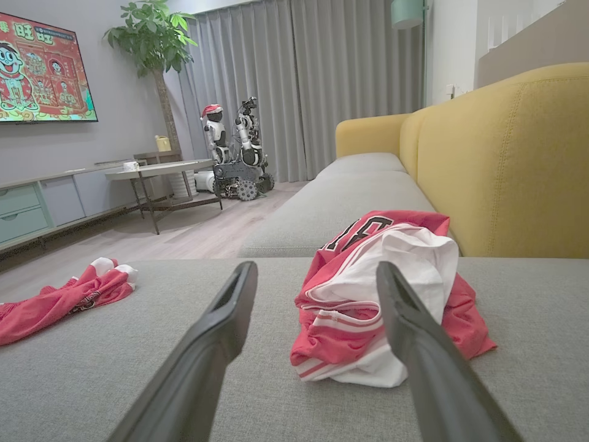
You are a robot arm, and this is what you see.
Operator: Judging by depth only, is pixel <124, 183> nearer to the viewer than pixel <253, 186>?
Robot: Yes
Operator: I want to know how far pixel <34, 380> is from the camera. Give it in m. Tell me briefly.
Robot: Around 0.33 meters.
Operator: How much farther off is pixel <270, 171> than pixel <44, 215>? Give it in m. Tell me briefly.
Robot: Approximately 1.98 meters.
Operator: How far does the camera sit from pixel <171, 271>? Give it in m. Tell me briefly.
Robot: Looks like 0.58 meters.
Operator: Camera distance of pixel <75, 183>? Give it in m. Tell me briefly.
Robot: Looks like 2.25 meters.
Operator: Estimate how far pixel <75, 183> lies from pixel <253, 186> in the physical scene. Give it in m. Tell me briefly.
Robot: ~1.42 meters
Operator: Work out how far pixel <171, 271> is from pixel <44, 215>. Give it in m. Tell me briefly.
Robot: About 2.02 meters.
